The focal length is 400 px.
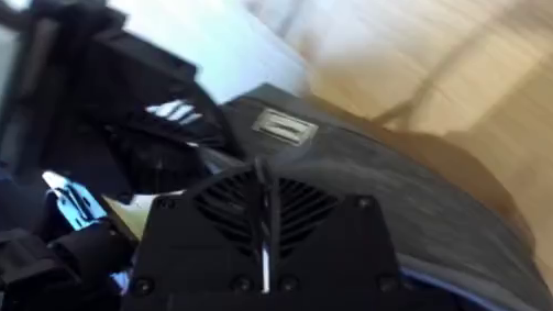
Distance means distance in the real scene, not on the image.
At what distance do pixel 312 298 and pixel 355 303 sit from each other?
0.42 inches

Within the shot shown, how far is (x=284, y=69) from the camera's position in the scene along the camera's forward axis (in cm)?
31.4

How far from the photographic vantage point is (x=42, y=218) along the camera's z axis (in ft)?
1.690

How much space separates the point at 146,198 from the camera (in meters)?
0.429

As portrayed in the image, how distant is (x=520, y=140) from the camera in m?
0.248

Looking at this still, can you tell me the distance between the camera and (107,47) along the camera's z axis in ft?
0.582

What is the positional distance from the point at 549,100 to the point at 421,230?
0.113 metres

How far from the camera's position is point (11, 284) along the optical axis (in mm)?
336

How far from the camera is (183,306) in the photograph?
103 millimetres

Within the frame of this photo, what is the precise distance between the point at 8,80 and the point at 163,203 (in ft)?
0.352

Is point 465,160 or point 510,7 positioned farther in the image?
point 465,160

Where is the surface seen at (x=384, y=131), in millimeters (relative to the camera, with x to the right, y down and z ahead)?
(76, -17, 286)

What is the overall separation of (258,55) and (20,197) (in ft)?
1.370

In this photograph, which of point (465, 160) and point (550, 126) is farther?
point (465, 160)

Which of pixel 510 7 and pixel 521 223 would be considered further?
pixel 521 223

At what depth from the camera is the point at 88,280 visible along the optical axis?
16.26 inches

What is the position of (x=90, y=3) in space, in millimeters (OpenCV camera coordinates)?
(-84, -69, 177)

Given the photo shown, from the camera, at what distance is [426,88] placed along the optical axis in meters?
0.267

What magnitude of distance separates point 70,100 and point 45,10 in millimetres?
42

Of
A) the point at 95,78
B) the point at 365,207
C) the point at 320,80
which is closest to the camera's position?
the point at 365,207

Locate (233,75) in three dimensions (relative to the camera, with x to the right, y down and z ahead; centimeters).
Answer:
(-3.6, -6.8, 33.9)

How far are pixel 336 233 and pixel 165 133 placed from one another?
11.6cm

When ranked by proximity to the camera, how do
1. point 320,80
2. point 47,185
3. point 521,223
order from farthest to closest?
point 47,185, point 320,80, point 521,223
